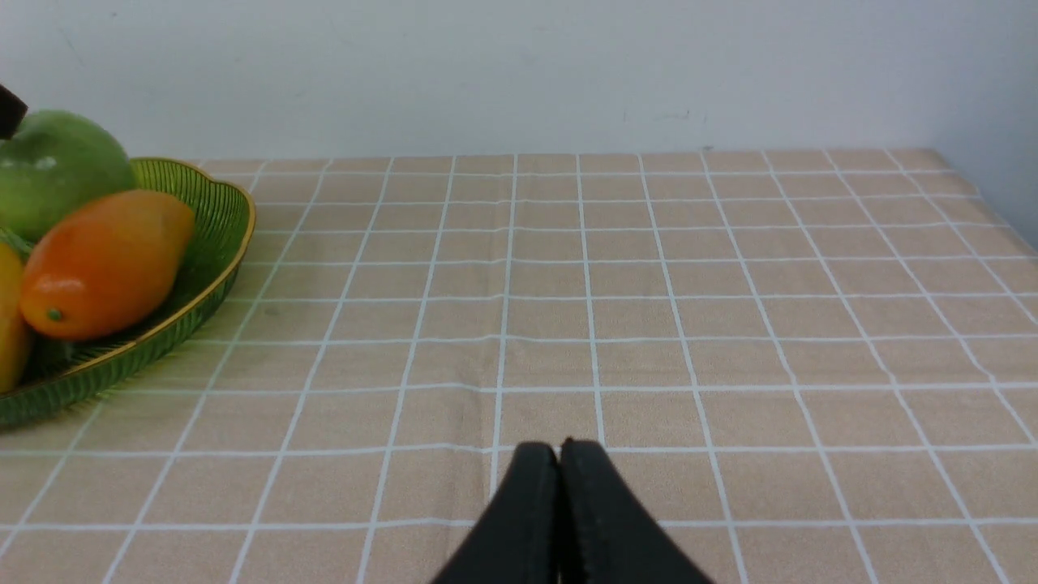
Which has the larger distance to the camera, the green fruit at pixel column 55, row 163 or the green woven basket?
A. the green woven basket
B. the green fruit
B
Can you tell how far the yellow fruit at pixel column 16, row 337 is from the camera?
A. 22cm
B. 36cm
B
